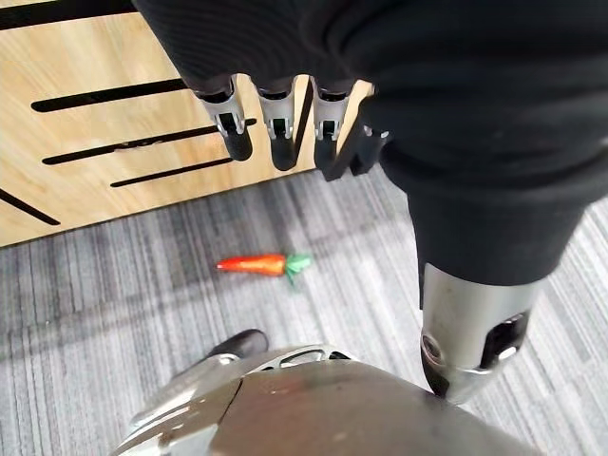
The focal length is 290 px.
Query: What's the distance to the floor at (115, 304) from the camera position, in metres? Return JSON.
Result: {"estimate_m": 0.557}
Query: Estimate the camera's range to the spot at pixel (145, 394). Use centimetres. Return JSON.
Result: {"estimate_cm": 51.5}
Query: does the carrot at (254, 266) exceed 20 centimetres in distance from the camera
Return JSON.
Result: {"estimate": true}
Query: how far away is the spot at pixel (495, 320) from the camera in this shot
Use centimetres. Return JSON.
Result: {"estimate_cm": 7.6}
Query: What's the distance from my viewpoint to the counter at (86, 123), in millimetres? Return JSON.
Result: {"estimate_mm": 338}
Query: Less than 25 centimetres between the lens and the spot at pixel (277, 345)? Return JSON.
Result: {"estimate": false}
